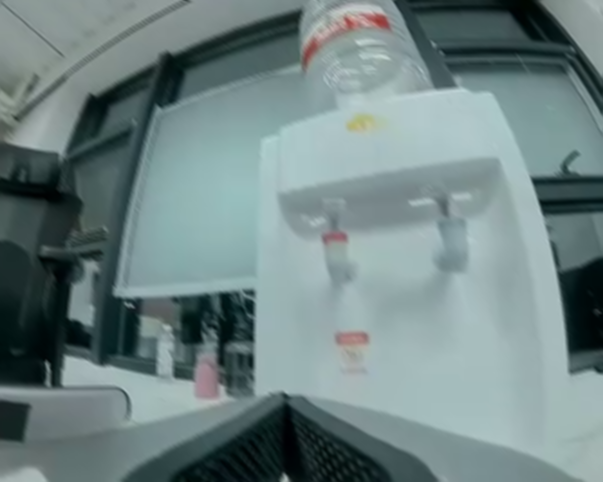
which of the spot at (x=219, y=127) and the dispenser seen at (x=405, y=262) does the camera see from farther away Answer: The spot at (x=219, y=127)
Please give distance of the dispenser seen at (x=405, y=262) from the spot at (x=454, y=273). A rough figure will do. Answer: 5 cm
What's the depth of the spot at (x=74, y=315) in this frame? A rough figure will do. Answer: 133 cm
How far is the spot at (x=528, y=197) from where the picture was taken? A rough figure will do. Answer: 22 cm
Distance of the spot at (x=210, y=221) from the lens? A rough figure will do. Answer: 122 cm
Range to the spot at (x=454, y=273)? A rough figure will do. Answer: 25 cm
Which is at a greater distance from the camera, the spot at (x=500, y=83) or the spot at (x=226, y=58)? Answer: The spot at (x=226, y=58)
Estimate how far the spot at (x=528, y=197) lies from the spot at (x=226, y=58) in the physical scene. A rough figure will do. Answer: 207 cm
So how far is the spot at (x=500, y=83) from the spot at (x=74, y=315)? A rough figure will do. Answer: 264 cm
